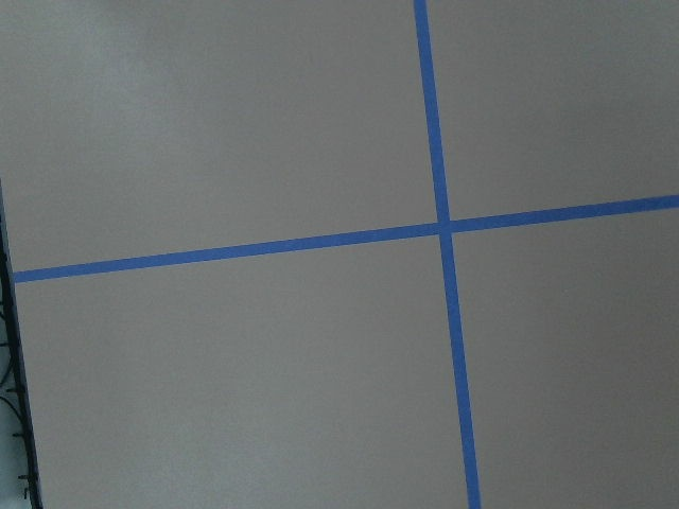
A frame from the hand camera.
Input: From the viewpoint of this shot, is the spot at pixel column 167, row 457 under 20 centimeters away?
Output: No
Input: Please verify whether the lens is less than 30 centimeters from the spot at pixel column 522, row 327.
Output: No
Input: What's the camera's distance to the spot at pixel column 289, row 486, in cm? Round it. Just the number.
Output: 43
